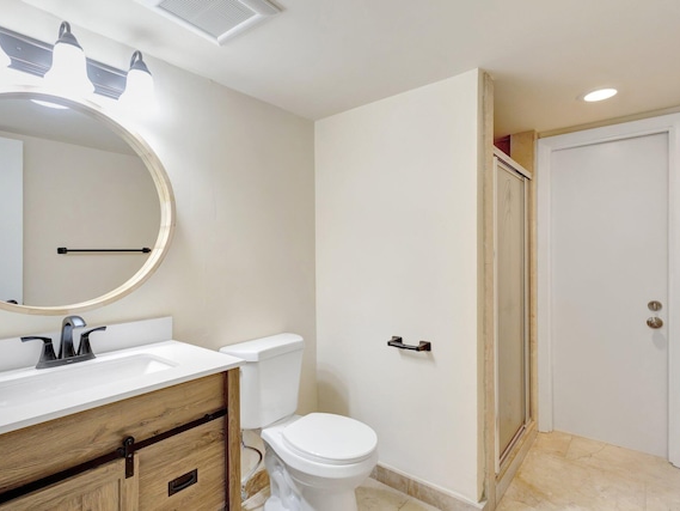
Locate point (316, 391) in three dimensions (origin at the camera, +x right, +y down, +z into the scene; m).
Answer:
(-0.15, 0.87, 2.42)

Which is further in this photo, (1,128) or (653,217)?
(653,217)

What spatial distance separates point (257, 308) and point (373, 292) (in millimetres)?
660

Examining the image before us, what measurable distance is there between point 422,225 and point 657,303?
1651mm

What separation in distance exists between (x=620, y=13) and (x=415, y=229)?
113 centimetres

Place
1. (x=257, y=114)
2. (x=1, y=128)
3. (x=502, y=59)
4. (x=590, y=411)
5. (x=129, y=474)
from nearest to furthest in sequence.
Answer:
1. (x=129, y=474)
2. (x=1, y=128)
3. (x=502, y=59)
4. (x=257, y=114)
5. (x=590, y=411)

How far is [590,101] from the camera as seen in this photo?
216 centimetres

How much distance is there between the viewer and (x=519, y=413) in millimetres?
2494

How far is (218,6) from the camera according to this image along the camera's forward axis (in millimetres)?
1285

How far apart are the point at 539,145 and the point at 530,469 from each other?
2.13m

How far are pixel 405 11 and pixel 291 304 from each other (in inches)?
61.5

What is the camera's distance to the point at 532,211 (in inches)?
106

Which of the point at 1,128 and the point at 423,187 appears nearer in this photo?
the point at 1,128

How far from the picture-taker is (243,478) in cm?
188

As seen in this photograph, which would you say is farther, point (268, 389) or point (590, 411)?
point (590, 411)

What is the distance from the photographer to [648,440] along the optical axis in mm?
2414

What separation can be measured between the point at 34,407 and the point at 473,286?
1670 millimetres

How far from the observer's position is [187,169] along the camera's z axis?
1730mm

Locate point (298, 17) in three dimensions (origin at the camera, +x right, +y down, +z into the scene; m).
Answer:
(-0.15, -0.86, 1.37)

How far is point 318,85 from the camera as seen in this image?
6.27 feet

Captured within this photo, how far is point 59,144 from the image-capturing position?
1375mm

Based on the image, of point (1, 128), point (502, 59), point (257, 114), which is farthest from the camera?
point (257, 114)

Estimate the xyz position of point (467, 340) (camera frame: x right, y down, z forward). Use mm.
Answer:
(615, 409, 1829)
